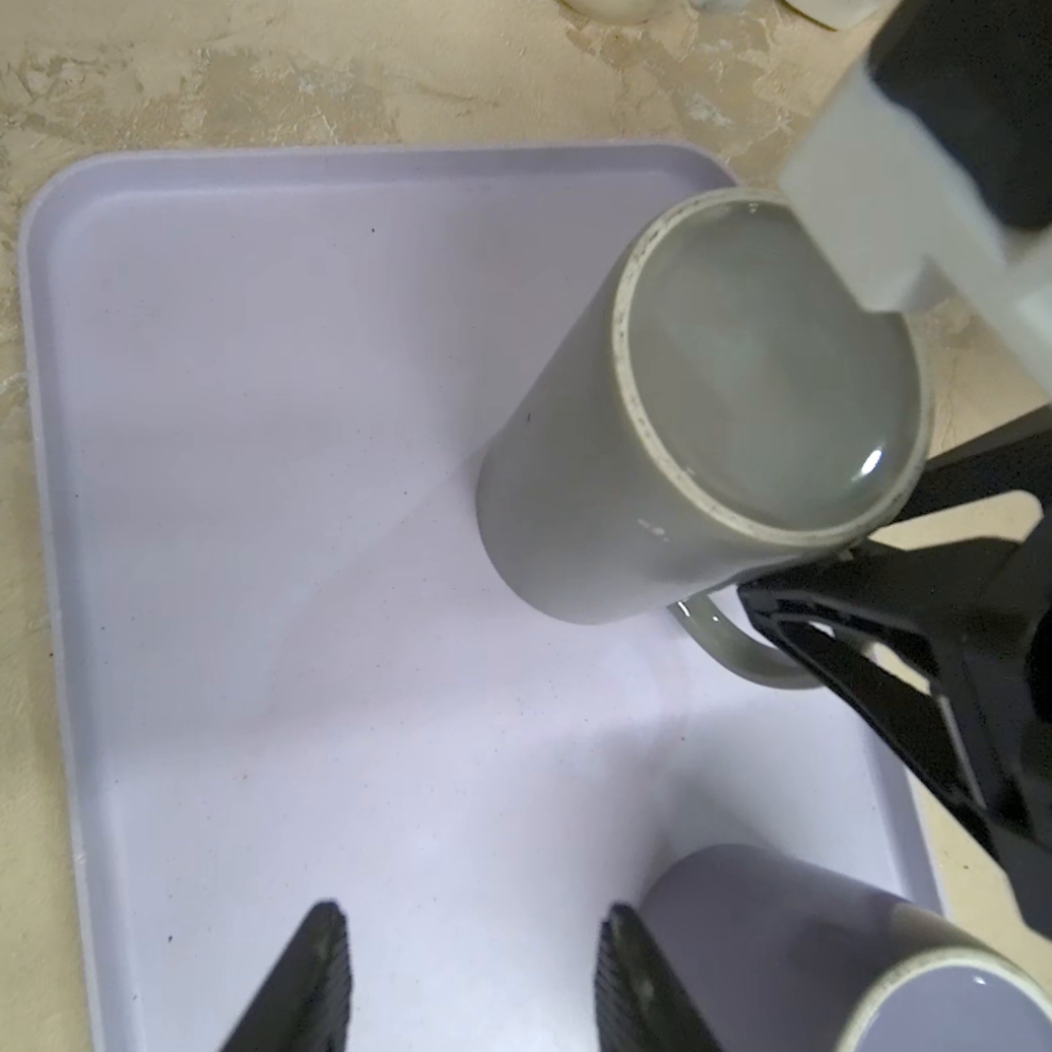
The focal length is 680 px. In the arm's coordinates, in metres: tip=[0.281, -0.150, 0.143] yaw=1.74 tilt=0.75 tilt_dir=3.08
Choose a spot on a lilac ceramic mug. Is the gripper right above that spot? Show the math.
Lilac ceramic mug: pixel (916, 1032)
Where the gripper would land: (390, 838)
Gap right in the image: about 0.109 m
Gap up in the image: about -0.032 m
Image right, in the arm's axes = (cos(yaw), sin(yaw)) = (cos(1.74), sin(1.74)) = (-0.168, 0.986)
Image up, in the arm's axes = (-sin(yaw), cos(yaw)) = (-0.986, -0.168)
Move = gap right * image right + gap up * image up = 0.109 * (-0.168, 0.986) + (-0.032) * (-0.986, -0.168) = (0.013, 0.113) m
Goal = tip + move = (0.281, -0.150) + (0.013, 0.113) = (0.294, -0.037) m
Distance to move = sqrt(0.013^2 + 0.113^2) = 0.114 m
Lined up (within 0.02 m)? 0.114 >= 0.02, so no
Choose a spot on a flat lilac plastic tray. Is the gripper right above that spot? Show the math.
Flat lilac plastic tray: pixel (283, 497)
Where the gripper would land: (390, 838)
Gap right in the image: about -0.038 m
Gap up in the image: about 0.102 m
Image right, in the arm's axes = (cos(yaw), sin(yaw)) = (cos(1.74), sin(1.74)) = (-0.168, 0.986)
Image up, in the arm's axes = (-sin(yaw), cos(yaw)) = (-0.986, -0.168)
Move = gap right * image right + gap up * image up = -0.038 * (-0.168, 0.986) + 0.102 * (-0.986, -0.168) = (-0.094, -0.055) m
Goal = tip + move = (0.281, -0.150) + (-0.094, -0.055) = (0.187, -0.205) m
Distance to move = sqrt((-0.094)^2 + (-0.055)^2) = 0.109 m
Lined up (within 0.02 m)? 0.109 >= 0.02, so no
